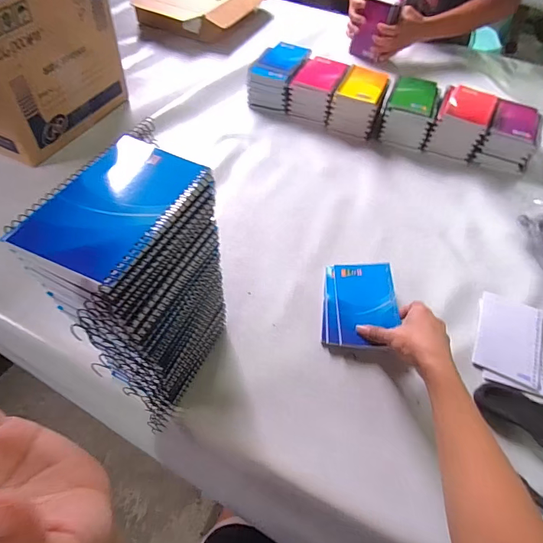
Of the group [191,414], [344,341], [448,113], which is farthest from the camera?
[448,113]

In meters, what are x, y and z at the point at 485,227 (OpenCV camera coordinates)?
(0.364, -0.074, 0.654)

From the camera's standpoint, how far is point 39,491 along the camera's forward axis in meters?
0.17

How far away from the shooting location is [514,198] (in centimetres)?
70.3

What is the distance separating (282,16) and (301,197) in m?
0.70

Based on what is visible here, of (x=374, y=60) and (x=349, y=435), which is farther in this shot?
(x=374, y=60)

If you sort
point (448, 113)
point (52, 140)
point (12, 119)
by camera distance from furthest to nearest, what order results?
point (448, 113), point (52, 140), point (12, 119)

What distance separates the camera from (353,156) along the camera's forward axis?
739 mm

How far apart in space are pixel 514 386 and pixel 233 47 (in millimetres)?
970

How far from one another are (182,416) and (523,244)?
0.59 metres

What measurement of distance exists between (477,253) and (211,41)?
0.83 meters

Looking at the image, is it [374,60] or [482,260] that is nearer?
[482,260]

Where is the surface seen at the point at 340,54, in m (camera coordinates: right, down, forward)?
(0.176, -0.559, 0.971)

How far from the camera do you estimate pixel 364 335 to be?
49.2 centimetres

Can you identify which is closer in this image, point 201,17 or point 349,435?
point 349,435

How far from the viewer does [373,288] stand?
0.54 meters

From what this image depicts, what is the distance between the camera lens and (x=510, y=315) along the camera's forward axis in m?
0.55

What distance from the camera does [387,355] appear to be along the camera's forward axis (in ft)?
1.62

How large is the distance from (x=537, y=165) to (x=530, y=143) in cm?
6.2

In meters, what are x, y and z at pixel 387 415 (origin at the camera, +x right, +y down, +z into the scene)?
(0.139, 0.174, 0.454)

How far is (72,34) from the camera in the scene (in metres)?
0.61

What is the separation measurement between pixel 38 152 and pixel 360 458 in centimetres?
69.3

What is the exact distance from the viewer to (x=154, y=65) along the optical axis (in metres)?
0.88
